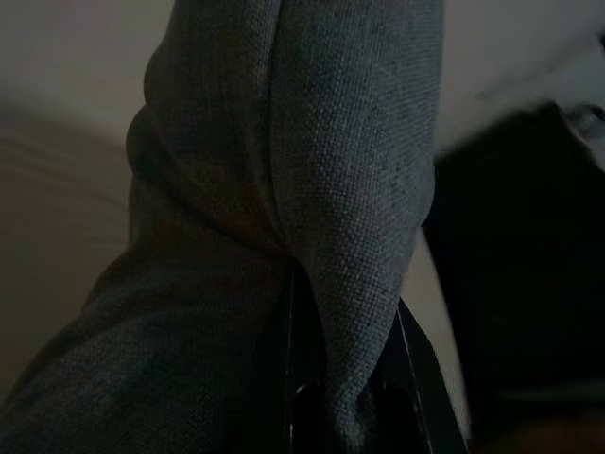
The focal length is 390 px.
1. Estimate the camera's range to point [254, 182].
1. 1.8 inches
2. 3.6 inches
2.
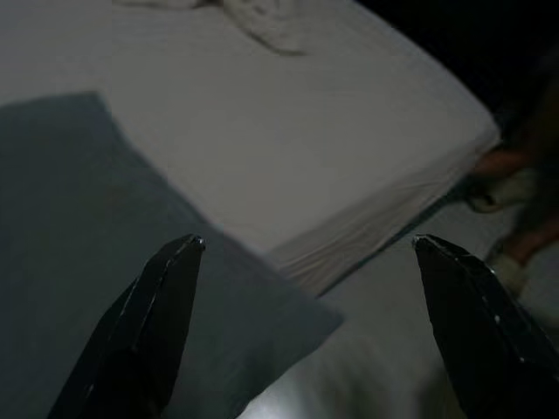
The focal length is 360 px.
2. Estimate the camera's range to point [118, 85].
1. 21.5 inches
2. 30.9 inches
1.
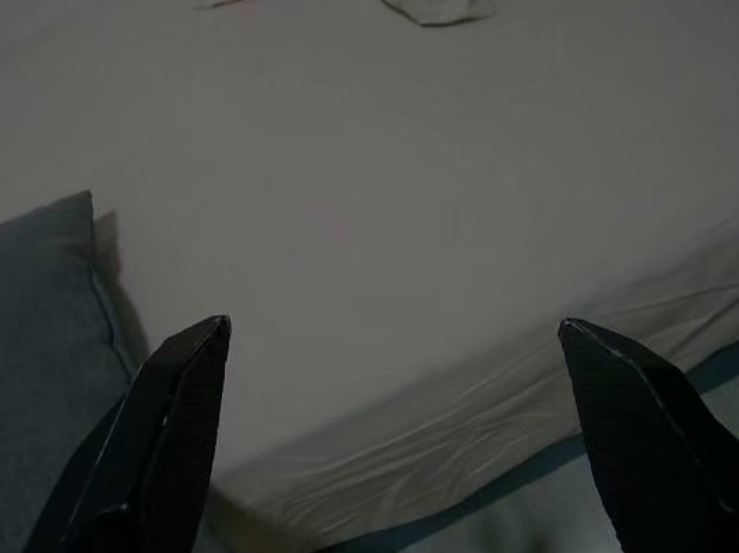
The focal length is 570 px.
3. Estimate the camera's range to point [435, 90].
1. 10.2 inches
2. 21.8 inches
2.
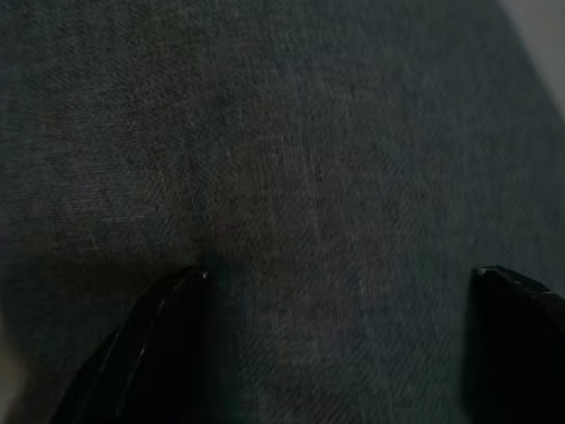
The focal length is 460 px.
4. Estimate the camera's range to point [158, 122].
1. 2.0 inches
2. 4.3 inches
2.
